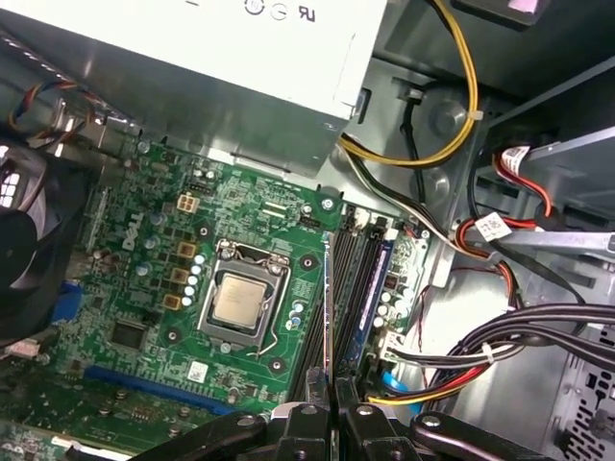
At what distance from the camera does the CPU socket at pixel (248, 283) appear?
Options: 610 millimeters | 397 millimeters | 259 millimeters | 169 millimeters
259 millimeters
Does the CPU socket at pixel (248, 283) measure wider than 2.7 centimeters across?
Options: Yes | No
Yes
